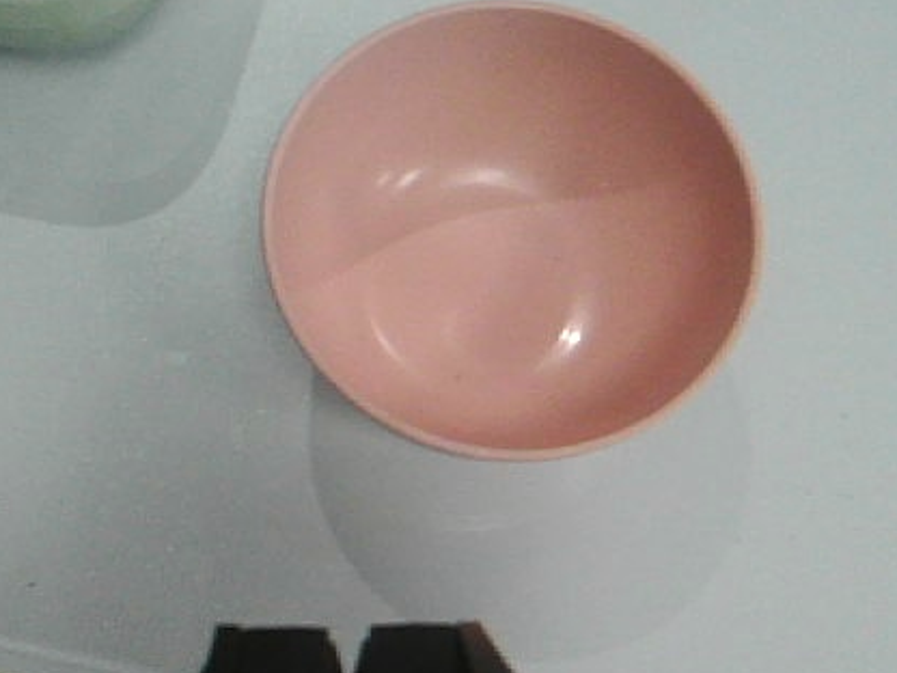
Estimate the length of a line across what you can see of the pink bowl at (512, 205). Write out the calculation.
Actual span ≈ 14.1 cm
Opposite edges: (341, 60), (680, 398)
Apparent span = √((680 - 341)² + (398 - 60)²) = 479 px
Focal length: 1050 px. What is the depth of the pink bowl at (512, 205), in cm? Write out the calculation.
Distance from the camera = focal length · actual span / apparent span = 1050 · 14.1 / 479 = 30.9 cm
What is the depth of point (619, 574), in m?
0.319
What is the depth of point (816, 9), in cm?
37.1
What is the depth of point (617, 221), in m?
0.327
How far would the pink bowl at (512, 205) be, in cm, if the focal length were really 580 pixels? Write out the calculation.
Distance from the camera = focal length · actual span / apparent span = 580 · 14.1 / 479 = 17.1 cm
